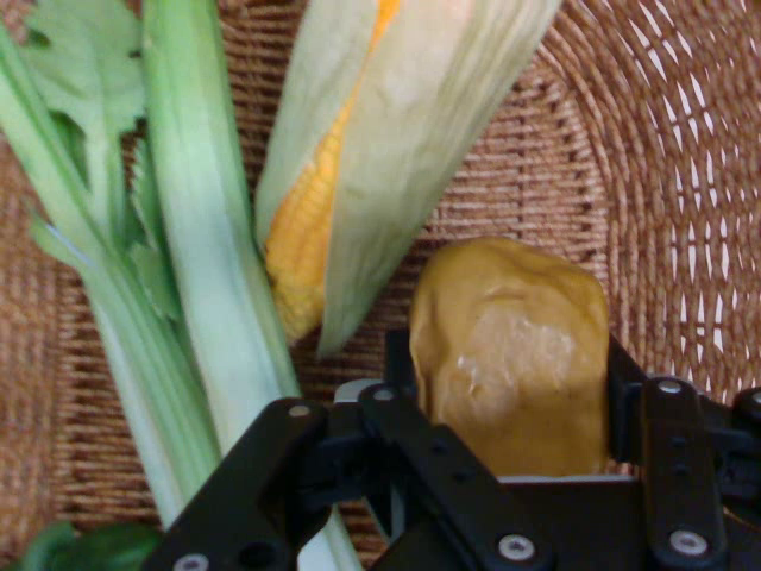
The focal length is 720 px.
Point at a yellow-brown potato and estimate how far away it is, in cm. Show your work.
Location: (513, 357)
Endpoints: (412, 358), (607, 356)
Span in the image = √((607 - 412)² + (358 - 356)²) = 195 px
Actual span ≈ 4.4 cm
Distance = focal length · actual span / span in the image = 720 · 4.4 / 195 = 16.2 cm
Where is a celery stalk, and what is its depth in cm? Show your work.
Location: (203, 238)
Endpoints: (165, 229), (250, 211)
Span in the image = √((250 - 165)² + (229 - 211)²) = 87 px
Actual span ≈ 2.3 cm
Distance = focal length · actual span / span in the image = 720 · 2.3 / 87 = 19.0 cm
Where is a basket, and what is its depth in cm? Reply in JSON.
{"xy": [667, 143], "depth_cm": 21.3}
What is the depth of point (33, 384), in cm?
23.4
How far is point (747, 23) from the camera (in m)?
0.18
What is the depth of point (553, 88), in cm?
22.9
